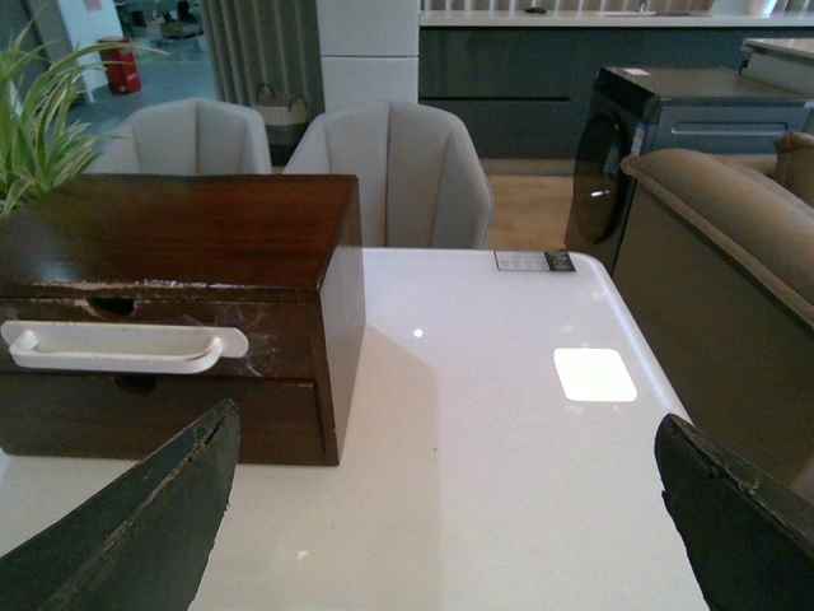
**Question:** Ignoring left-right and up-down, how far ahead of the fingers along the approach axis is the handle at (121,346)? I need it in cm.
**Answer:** 27

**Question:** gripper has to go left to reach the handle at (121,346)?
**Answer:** Yes.

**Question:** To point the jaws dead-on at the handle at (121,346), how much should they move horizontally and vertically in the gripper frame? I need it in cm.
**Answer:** 25 to the left, 16 down

